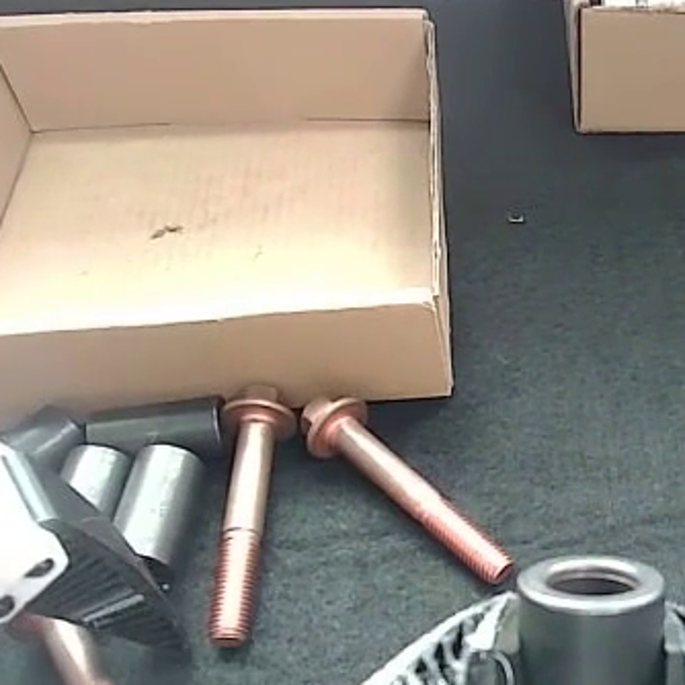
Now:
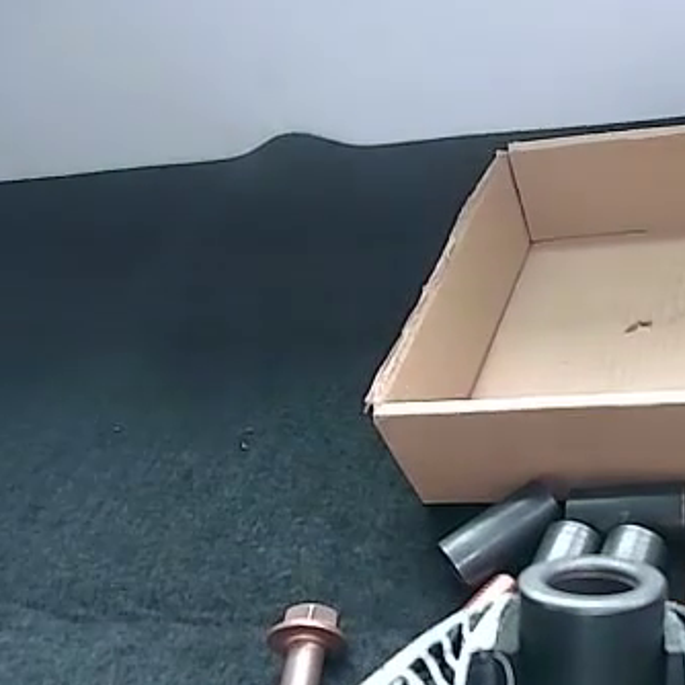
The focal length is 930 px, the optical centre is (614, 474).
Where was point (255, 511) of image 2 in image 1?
out of view
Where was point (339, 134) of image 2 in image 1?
out of view
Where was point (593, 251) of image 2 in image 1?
[109, 145]
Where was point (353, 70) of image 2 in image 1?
out of view
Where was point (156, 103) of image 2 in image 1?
out of view
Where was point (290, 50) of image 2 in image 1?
out of view
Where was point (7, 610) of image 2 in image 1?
out of view
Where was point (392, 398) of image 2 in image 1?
out of view
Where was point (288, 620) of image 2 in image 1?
out of view
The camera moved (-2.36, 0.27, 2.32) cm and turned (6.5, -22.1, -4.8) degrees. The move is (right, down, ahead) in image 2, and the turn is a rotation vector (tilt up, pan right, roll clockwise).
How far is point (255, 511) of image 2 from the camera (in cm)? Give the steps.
Same point in image 1: out of view, so can't triangulate
Depth ≈ 33.2 cm
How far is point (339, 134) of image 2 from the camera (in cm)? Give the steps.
Same point in image 1: out of view, so can't triangulate
Depth ≈ 52.2 cm
